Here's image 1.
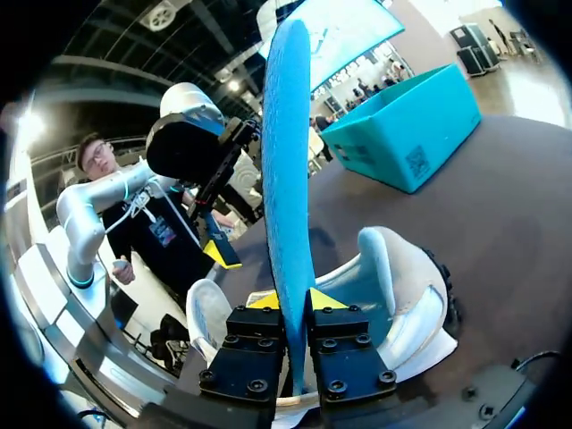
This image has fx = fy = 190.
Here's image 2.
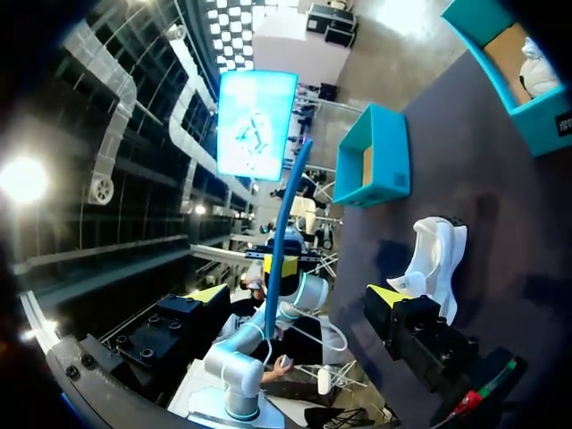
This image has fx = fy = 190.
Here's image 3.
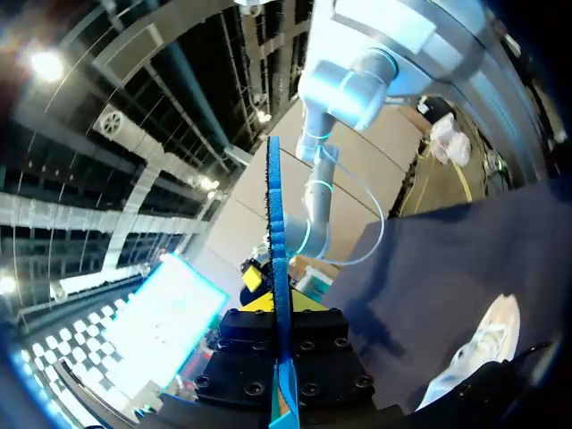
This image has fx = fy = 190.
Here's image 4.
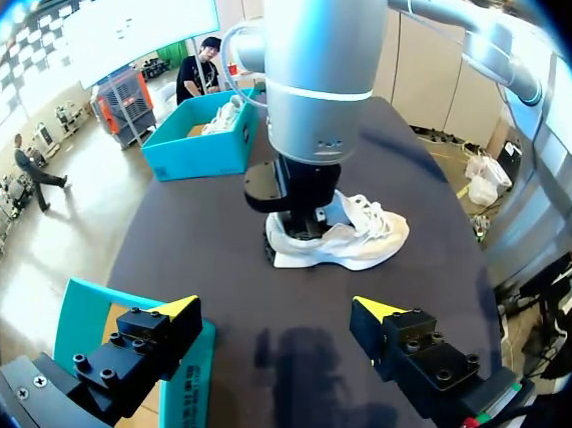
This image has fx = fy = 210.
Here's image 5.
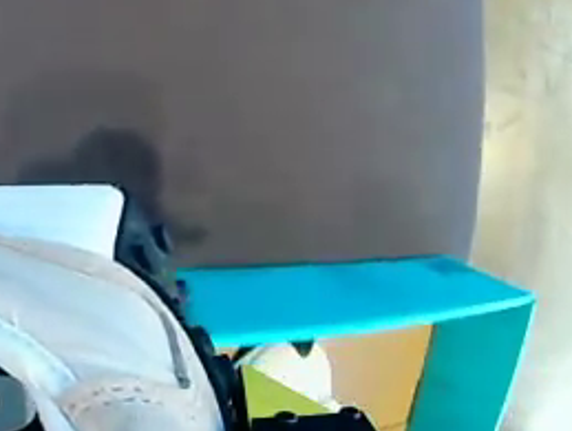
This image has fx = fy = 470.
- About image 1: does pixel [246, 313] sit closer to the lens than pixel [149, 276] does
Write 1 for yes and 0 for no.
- 1
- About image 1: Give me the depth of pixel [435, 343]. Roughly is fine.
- ~3 inches
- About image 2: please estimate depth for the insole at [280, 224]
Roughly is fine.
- ~8 inches
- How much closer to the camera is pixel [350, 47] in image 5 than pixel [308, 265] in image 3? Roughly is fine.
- 54 inches
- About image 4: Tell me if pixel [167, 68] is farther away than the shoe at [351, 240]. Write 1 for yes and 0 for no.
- 1
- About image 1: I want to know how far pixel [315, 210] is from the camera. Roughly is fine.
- ~20 inches
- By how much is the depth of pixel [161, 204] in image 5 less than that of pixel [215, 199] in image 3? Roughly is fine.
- 302 inches
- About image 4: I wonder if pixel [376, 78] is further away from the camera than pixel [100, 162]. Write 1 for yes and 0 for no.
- 0
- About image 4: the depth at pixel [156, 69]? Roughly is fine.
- ~179 inches
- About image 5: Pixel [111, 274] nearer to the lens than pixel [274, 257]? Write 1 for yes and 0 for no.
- 1
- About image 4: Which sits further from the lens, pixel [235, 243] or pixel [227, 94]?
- Pixel [227, 94]
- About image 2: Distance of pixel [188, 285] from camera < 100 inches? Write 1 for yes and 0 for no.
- 0
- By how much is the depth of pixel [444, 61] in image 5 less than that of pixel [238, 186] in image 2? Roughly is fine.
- 244 inches
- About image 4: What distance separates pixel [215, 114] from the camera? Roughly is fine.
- ~31 inches
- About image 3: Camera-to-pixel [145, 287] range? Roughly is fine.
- ~45 inches
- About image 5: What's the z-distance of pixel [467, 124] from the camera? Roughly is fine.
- ~19 inches
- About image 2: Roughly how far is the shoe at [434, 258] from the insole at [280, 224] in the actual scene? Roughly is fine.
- ~12 inches
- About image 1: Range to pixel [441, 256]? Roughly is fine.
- ~6 inches
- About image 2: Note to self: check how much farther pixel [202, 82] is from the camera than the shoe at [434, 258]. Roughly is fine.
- ~149 inches
